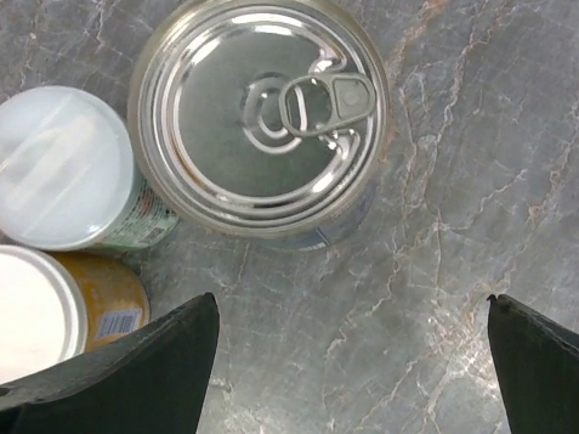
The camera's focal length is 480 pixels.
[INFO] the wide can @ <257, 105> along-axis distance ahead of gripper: 5.5 centimetres
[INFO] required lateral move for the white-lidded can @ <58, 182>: Left
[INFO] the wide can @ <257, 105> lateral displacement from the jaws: Left: 3.0 centimetres
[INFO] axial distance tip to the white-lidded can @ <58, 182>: 6.5 centimetres
